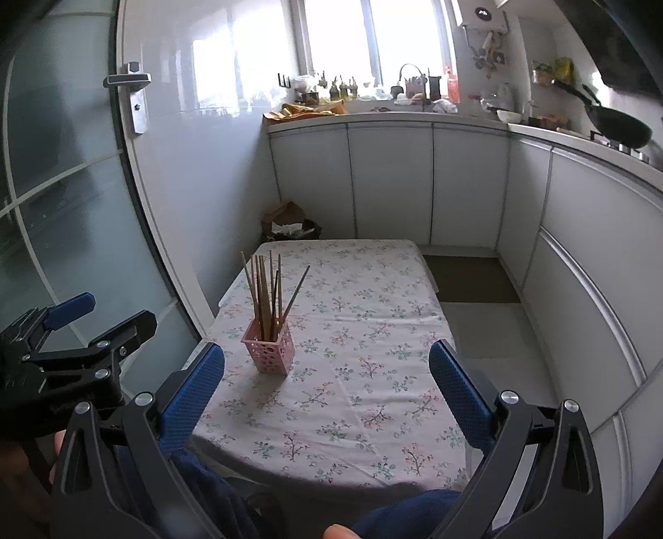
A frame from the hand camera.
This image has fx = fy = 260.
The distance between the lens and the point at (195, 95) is 0.609 m.
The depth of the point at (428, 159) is 1.042 m.
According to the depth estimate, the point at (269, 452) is 0.347 m from the camera.
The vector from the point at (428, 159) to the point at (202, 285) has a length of 1.094 m.
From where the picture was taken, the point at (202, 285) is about 0.789 m away.
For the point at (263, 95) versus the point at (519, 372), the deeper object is the point at (263, 95).
